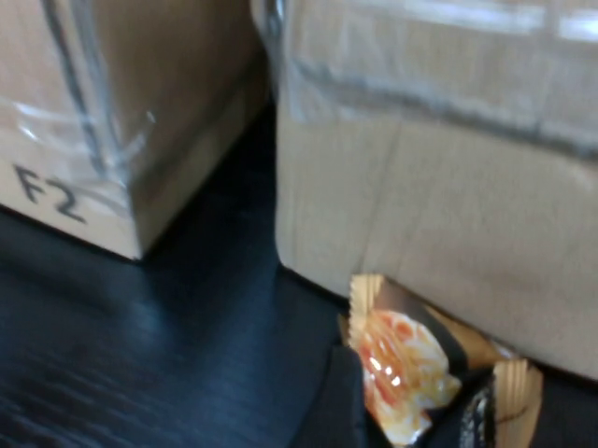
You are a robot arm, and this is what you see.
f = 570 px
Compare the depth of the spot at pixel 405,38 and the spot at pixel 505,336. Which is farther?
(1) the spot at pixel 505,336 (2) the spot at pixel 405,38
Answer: 1
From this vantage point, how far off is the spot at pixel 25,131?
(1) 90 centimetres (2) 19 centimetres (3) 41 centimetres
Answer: 2
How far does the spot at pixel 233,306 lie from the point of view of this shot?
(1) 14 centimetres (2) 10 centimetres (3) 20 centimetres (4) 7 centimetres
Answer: 3
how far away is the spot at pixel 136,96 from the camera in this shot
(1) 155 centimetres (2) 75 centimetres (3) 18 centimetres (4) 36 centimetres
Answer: 3
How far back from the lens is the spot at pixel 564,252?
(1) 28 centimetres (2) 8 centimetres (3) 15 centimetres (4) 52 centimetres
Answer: 3
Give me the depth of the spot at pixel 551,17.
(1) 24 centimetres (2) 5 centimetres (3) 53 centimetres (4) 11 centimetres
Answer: 4
